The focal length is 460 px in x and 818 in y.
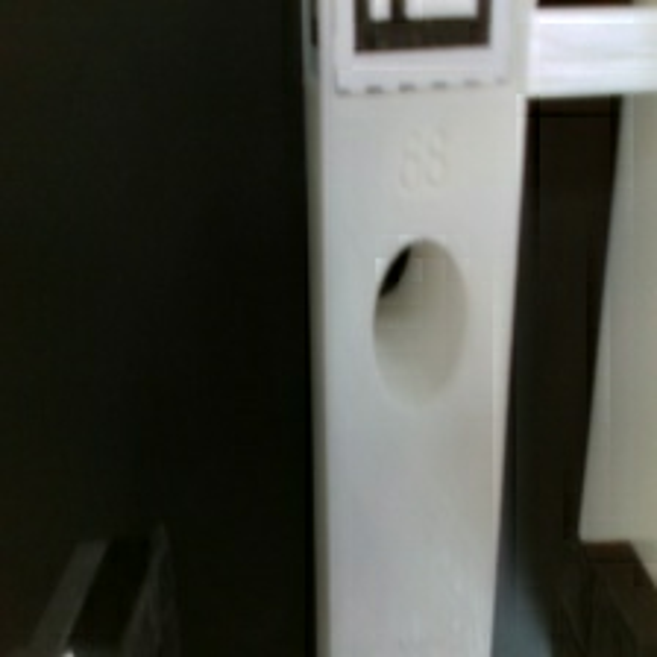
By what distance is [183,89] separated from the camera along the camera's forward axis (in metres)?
0.088

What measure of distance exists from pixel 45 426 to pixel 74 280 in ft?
0.064

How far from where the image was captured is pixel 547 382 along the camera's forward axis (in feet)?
0.374

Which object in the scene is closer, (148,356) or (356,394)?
(356,394)

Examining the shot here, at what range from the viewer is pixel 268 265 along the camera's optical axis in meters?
0.097

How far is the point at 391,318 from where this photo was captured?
3.43 inches

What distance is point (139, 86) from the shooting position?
0.286 feet

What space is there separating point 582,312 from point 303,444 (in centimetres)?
6.9

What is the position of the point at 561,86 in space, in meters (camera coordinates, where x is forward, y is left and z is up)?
(0.077, -0.038, 0.022)

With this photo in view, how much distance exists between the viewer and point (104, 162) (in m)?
0.089

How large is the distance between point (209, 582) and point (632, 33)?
10.5cm

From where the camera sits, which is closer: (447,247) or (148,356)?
(447,247)

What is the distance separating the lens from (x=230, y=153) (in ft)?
0.302

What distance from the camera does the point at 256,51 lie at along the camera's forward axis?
89 mm

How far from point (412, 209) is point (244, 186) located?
0.039m

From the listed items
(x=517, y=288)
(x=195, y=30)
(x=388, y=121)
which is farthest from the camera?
(x=517, y=288)

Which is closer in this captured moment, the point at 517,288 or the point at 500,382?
the point at 500,382

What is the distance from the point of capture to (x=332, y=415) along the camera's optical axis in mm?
73

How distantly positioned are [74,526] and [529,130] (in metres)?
0.110

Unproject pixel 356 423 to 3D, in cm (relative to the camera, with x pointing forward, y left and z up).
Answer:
(7.4, -0.4, -0.9)

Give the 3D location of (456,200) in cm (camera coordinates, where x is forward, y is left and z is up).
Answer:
(7.0, -1.9, 1.0)

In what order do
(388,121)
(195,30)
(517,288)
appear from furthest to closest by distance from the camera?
(517,288) → (195,30) → (388,121)
